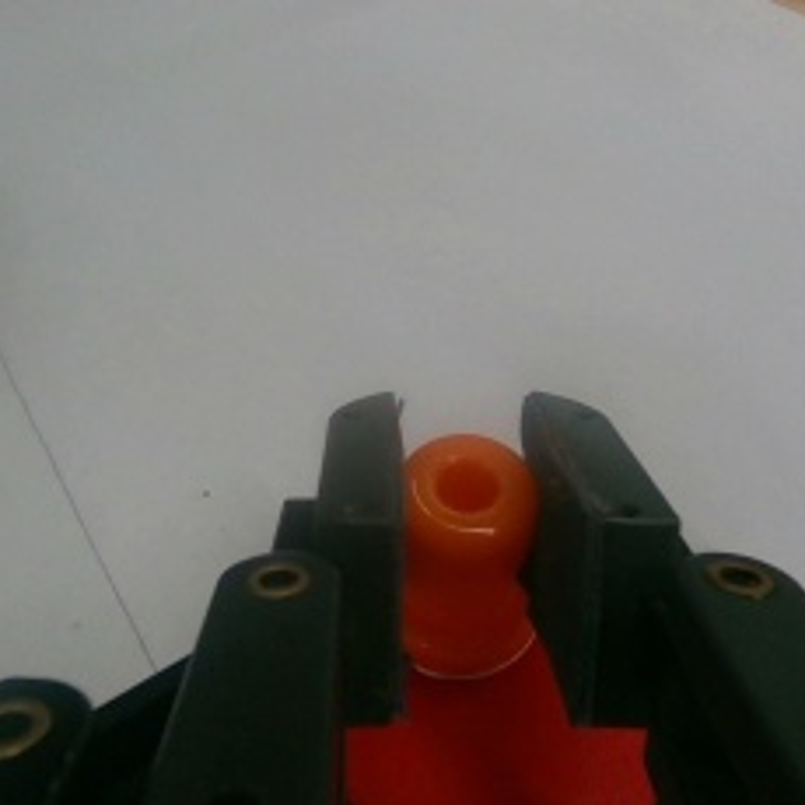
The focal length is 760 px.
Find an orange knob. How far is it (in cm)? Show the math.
Position in the image: (470, 484)
Edges: (467, 677), (473, 436)
Size in pixels = sqrt((473 - 467)^2 + (677 - 436)^2) = 241 px
Real size ≈ 3.0 cm
Depth = focal length * real size / size in pixels = 760 * 3.0 / 241 = 9.5 cm
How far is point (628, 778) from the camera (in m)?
0.102
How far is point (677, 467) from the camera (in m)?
0.149
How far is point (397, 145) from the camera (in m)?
0.223
